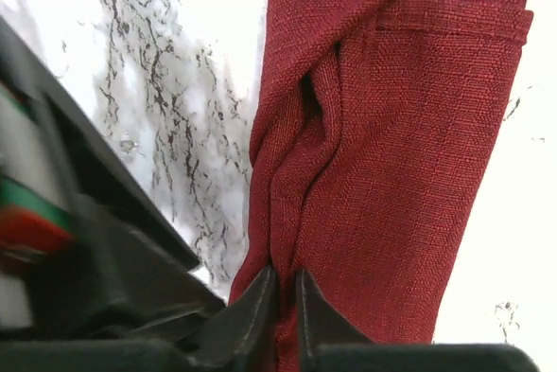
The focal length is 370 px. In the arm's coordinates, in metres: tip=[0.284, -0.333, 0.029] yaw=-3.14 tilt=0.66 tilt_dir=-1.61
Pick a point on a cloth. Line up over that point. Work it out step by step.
Cloth: pixel (385, 94)
Spot straight below the gripper: (289, 278)
Gap right in the image ≈ 0.031 m
Gap up in the image ≈ 0.068 m
Image right, in the arm's axes = (cos(yaw), sin(yaw)) = (cos(-3.14), sin(-3.14)) = (-1.000, -0.002)
Image up, in the arm's axes = (-sin(yaw), cos(yaw)) = (0.002, -1.000)
Move = gap right · image right + gap up · image up = 0.031 · (-1.000, -0.002) + 0.068 · (0.002, -1.000) = (-0.031, -0.068) m
New position = tip + move = (0.284, -0.333) + (-0.031, -0.068) = (0.253, -0.401) m
Distance to move = √((-0.031)² + (-0.068)²) = 0.075 m
Lined up to begin with (within 0.02 m)? 0.075 ≥ 0.02, so no
